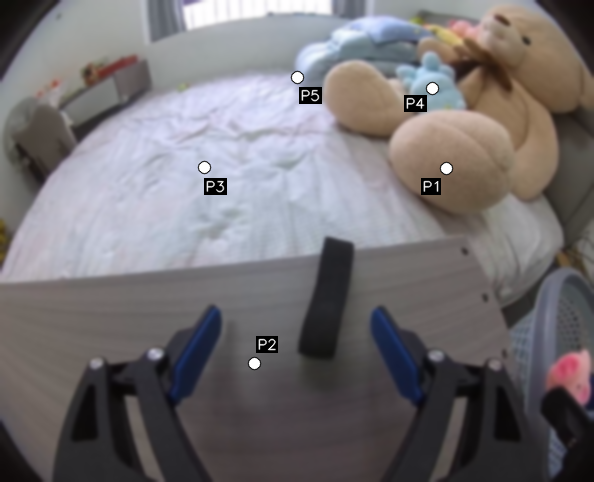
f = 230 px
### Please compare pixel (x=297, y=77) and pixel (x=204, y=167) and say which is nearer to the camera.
Pixel (x=204, y=167).

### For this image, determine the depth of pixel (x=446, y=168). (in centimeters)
23.8 centimetres.

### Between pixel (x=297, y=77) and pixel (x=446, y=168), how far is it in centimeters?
100.5 centimetres.

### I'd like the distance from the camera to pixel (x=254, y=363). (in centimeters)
11.7 centimetres.

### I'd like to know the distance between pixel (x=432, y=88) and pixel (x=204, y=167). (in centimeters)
58.1 centimetres.

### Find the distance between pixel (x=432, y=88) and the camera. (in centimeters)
39.4 centimetres.

